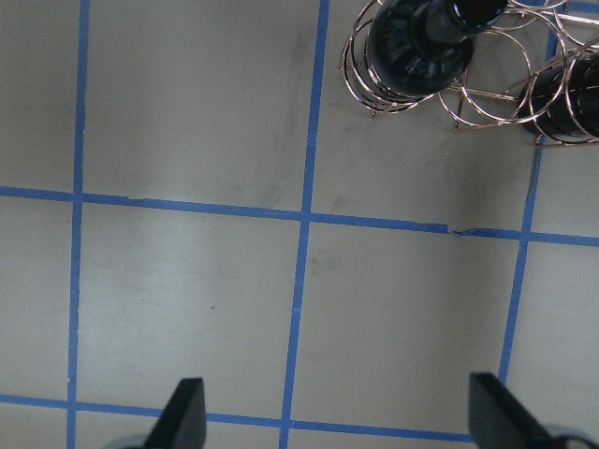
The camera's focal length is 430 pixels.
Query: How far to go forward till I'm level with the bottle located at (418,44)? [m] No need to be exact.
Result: About 0.12 meters.
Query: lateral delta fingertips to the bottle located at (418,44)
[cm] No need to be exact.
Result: Right 6 centimeters.
